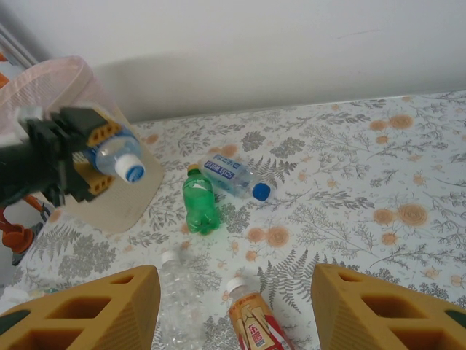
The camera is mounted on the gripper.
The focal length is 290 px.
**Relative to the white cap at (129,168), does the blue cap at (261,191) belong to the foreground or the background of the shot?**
The background.

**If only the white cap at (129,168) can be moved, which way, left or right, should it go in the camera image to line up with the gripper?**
Right.

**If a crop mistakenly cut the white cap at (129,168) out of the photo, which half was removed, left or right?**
Left.

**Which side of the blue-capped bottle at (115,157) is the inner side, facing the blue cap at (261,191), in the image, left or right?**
Right.

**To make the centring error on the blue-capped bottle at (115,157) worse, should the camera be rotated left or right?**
Right.

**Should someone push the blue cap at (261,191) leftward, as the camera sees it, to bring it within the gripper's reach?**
Yes.

